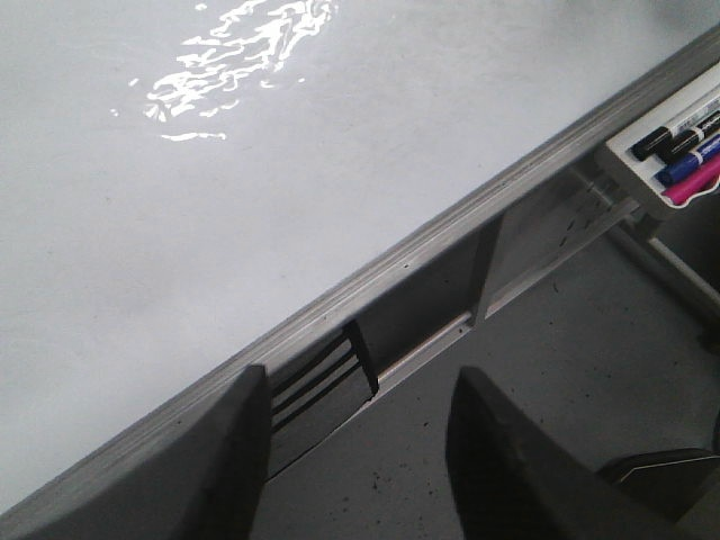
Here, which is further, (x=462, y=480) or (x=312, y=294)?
(x=312, y=294)

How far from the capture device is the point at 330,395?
0.501 meters

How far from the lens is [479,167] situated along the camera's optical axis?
0.941 ft

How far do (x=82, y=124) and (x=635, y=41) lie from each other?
0.277 meters

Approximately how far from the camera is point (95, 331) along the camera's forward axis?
230 millimetres

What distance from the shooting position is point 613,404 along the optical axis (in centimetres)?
102.8

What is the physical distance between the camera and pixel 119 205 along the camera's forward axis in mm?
221

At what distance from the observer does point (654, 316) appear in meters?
1.096

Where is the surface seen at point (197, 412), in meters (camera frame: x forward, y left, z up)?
(0.257, 0.075, -0.076)

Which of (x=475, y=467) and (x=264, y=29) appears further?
(x=264, y=29)

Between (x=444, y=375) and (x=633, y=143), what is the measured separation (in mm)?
698

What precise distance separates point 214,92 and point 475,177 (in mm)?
136

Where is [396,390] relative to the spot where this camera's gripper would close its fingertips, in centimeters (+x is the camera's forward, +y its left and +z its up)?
(95.9, -7.0, -24.5)

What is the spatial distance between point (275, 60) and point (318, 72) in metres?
0.020

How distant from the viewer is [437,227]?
0.936 feet

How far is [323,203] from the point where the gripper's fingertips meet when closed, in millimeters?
152

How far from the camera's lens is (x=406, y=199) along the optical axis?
0.275 m

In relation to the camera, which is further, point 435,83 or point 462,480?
point 435,83

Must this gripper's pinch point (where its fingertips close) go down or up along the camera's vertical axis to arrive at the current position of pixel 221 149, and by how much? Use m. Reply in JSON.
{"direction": "up", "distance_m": 0.074}

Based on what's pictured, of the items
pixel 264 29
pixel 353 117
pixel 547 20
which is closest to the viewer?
pixel 264 29

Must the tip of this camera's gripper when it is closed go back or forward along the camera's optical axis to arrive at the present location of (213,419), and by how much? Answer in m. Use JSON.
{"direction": "back", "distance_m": 0.029}

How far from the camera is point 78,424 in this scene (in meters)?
0.239

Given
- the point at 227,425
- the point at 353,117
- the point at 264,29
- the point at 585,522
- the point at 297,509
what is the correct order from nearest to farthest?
the point at 585,522
the point at 227,425
the point at 264,29
the point at 353,117
the point at 297,509

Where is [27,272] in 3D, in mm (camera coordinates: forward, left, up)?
(214, 127, -10)

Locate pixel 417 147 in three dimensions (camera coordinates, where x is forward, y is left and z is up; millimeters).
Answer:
(269, -28, 48)

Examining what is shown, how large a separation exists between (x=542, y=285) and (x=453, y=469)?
1096mm

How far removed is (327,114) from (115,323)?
127 mm
